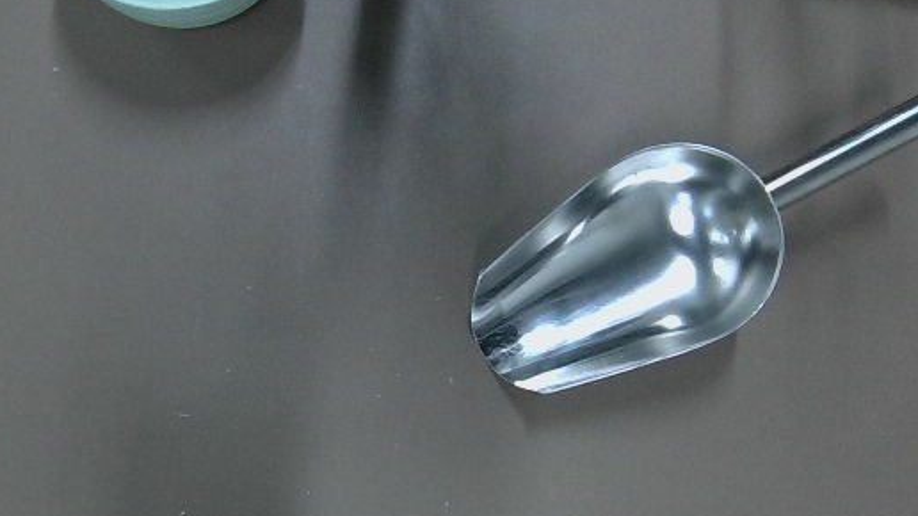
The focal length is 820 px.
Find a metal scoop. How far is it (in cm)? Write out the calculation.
Pixel: (659, 260)
Edges: (673, 145), (735, 329)
Size in pixels = √((735 − 673)² + (329 − 145)²) = 194 px
True size ≈ 9.3 cm
Distance from the camera = focal length × true size / size in pixels = 820 × 9.3 / 194 = 39.3 cm
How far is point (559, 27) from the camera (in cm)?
43.9
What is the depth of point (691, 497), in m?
0.413
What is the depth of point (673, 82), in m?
0.435
